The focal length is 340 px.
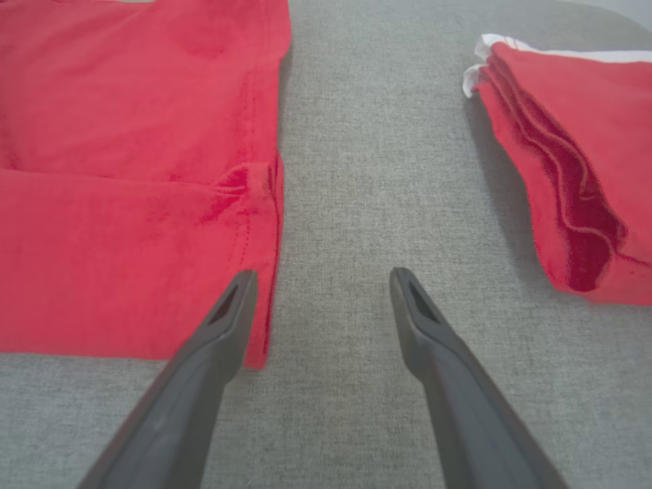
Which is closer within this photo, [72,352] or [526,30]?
[72,352]

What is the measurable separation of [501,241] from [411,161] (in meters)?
0.058

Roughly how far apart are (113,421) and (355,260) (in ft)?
0.347

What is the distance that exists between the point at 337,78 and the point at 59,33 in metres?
0.177

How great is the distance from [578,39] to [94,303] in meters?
0.353

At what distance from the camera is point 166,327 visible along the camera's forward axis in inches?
4.75

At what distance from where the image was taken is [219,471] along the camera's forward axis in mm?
104

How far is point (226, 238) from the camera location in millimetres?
141

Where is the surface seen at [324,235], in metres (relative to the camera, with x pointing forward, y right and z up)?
(0.145, -0.001, 0.004)

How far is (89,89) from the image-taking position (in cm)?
18.9

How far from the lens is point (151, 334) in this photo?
120 millimetres

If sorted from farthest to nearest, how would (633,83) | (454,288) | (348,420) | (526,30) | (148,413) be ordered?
(526,30) → (633,83) → (454,288) → (348,420) → (148,413)

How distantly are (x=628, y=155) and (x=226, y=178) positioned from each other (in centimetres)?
15.9

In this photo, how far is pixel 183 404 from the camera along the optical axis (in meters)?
0.063

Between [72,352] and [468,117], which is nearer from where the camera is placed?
[72,352]

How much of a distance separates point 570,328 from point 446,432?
0.100 meters

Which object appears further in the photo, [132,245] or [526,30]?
[526,30]

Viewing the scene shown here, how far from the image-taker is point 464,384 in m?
0.067

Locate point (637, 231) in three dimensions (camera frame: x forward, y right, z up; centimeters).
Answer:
(9.9, 9.7, 0.4)

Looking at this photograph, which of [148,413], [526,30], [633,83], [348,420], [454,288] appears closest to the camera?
[148,413]

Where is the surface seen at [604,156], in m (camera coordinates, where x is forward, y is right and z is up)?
(0.116, 0.099, 0.031)

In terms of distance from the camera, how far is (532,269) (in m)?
0.141

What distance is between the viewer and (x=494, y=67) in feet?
0.561
